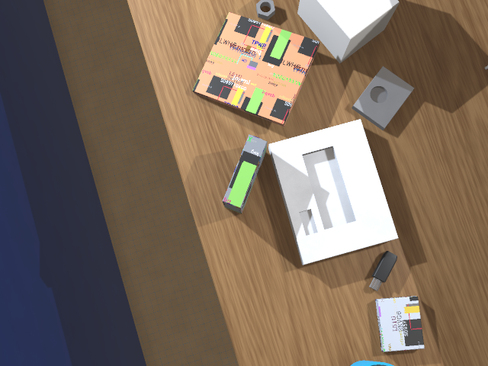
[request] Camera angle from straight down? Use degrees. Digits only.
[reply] 9
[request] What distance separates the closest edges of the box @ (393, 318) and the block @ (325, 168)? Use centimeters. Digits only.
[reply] 7.2
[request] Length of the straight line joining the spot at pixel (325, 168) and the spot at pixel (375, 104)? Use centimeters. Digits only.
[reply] 12.0
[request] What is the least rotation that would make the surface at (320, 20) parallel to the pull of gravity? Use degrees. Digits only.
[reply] 0
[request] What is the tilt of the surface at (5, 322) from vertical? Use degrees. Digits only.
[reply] 0
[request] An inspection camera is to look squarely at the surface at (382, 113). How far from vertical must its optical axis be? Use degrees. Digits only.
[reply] 0
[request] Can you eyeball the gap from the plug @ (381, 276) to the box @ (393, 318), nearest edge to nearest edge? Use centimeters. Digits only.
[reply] 1.1
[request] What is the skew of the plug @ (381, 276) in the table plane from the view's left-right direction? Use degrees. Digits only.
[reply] 61
